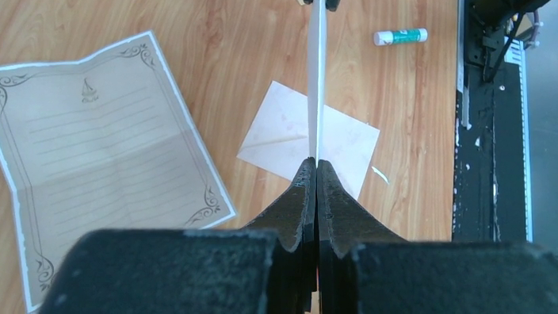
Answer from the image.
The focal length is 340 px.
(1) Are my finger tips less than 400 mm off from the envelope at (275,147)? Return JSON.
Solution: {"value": true}
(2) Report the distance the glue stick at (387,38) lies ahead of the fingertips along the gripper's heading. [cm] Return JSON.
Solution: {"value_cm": 33.3}
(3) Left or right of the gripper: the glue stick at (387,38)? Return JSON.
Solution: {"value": "right"}
